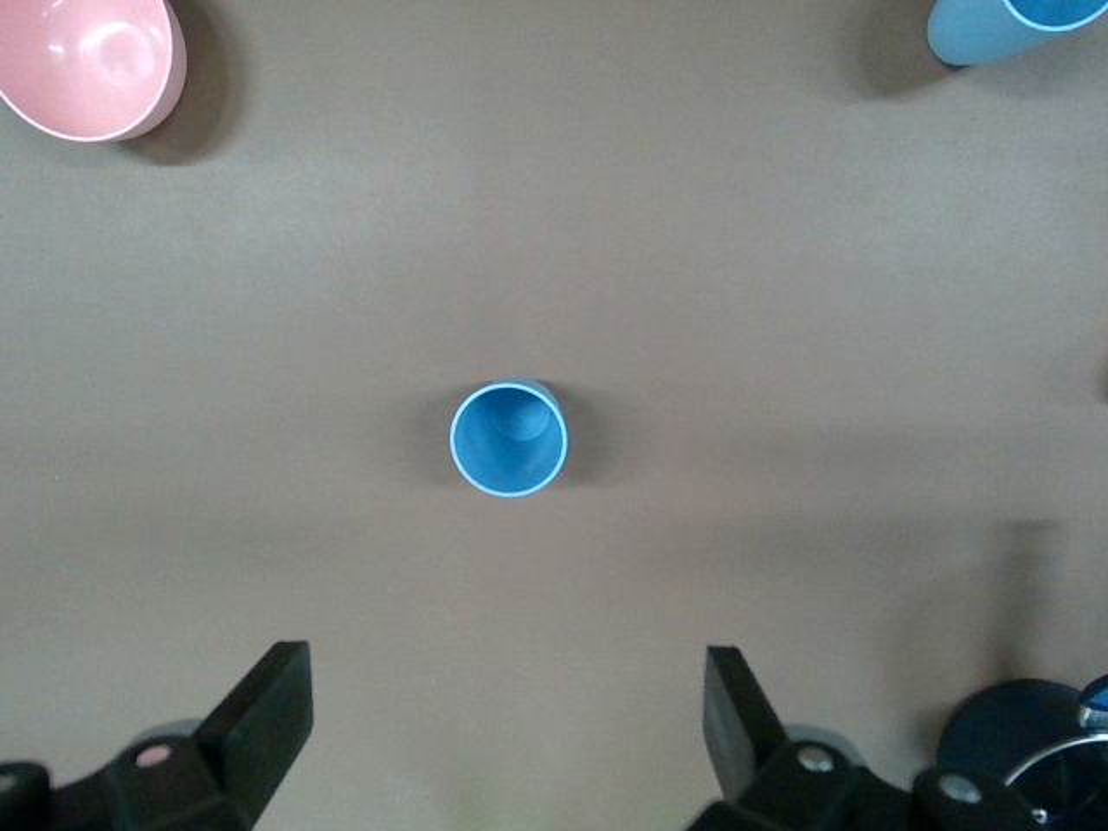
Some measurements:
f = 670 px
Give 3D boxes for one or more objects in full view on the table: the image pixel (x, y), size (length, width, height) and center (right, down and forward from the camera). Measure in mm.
1. blue cup: [509, 438], [80, 64, 93], [-32, 14, 510] mm

